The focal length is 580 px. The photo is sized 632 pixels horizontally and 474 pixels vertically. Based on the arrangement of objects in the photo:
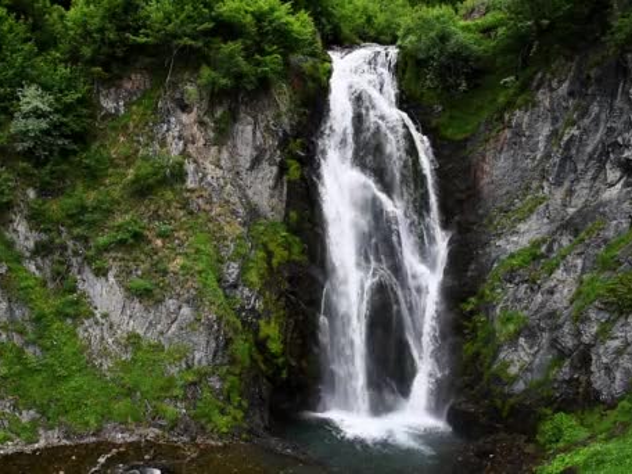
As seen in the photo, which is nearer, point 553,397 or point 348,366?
point 553,397

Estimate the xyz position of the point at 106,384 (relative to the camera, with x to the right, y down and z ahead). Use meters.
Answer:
(-5.86, 4.12, 16.01)

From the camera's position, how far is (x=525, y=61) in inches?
849

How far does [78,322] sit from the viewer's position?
55.4 ft

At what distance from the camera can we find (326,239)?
20.3 metres

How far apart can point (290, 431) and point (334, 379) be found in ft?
8.34

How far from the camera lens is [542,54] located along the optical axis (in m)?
20.7

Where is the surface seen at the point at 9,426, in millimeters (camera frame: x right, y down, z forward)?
(-8160, 5031, 15107)

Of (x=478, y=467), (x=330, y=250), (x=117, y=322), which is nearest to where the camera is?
(x=478, y=467)

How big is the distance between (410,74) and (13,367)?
17621 mm

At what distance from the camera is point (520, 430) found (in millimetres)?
15496

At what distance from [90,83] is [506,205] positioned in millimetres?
14737

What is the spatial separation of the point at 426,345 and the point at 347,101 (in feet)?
31.1

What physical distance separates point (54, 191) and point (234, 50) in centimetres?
739

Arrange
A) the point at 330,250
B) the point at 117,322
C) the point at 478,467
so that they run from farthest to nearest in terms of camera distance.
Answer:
the point at 330,250
the point at 117,322
the point at 478,467

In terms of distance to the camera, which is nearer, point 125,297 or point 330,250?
point 125,297

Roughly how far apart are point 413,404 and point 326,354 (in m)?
3.09

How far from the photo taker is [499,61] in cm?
2235

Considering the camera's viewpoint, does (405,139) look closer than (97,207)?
No

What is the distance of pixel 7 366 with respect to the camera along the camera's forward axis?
1585cm

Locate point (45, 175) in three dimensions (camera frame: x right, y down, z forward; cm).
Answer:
(-847, -193, 1781)

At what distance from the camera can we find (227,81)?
19092mm

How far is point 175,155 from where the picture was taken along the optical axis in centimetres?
1929
